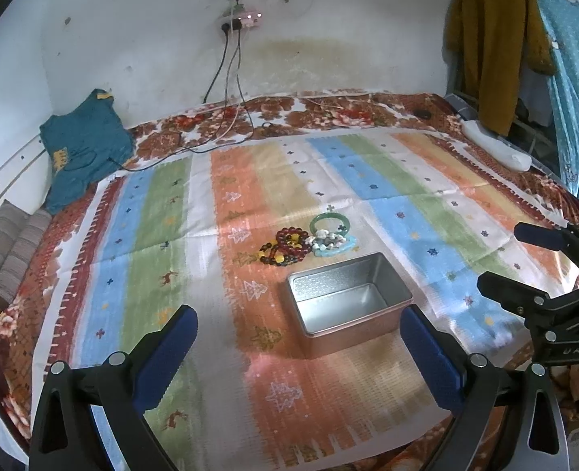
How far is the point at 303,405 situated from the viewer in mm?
233

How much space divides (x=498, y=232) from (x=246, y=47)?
112.2 centimetres

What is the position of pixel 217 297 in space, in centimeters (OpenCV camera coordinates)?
(-10.8, 9.2, 35.3)

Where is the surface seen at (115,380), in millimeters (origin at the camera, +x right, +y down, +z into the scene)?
(-57, 46, 55)

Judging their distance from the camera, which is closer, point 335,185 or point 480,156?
point 335,185

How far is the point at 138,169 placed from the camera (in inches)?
27.54

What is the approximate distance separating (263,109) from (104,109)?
732 mm

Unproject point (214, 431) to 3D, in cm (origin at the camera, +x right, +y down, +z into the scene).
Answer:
(-8.6, 21.7, 20.4)

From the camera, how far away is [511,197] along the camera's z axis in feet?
1.828

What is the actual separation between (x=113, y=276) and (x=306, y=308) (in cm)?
36.4

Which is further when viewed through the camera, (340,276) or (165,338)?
(340,276)

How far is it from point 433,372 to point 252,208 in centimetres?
48.4

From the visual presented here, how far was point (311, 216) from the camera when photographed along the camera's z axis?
497 mm

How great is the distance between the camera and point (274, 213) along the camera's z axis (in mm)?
507

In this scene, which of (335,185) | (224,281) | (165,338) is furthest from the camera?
(335,185)

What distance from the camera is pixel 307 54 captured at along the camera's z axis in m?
0.905

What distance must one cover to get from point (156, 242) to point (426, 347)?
0.486 m

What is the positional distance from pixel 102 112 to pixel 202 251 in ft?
3.072

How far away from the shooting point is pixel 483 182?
2.029ft

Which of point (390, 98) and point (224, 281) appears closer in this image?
point (224, 281)

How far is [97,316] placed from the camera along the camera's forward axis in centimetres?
31.5

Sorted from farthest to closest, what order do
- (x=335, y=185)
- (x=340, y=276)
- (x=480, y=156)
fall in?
(x=480, y=156), (x=335, y=185), (x=340, y=276)

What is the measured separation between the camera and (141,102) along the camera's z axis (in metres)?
0.861
